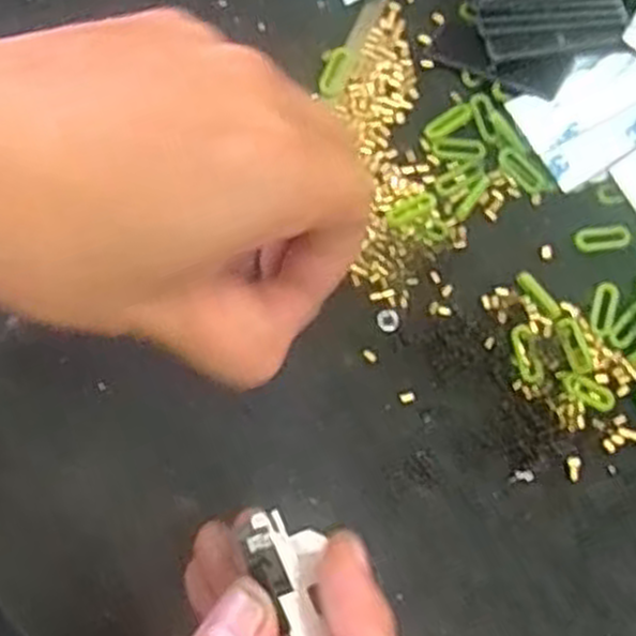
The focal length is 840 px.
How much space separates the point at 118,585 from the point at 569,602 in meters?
0.145

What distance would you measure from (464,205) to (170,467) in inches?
5.34

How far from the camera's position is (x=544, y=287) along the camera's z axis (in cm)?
29.2

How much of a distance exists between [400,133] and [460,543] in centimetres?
14.4

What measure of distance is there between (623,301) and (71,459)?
0.195 m

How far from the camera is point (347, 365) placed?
0.284 metres

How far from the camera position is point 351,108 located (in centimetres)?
30.4

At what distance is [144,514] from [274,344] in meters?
0.079

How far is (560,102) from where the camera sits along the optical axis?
0.296 metres

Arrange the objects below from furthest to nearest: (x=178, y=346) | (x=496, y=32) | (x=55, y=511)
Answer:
(x=496, y=32) → (x=55, y=511) → (x=178, y=346)

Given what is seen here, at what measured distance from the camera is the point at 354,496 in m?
0.275

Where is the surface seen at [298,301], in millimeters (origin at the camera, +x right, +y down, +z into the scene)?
(-6, -5, 247)

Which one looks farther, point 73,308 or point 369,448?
point 369,448

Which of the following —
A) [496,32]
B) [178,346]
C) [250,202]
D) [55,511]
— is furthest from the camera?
[496,32]

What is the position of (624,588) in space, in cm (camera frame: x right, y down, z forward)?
(9.9, 8.7, 27.3)

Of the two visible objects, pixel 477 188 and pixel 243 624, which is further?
pixel 477 188

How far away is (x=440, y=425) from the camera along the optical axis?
11.07 inches

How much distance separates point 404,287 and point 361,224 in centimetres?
5.1

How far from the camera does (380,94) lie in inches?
12.02

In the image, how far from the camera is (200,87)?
0.646ft

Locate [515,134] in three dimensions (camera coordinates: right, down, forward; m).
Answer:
(0.070, -0.065, 0.298)

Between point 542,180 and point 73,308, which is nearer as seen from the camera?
point 73,308

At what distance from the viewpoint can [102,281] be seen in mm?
205
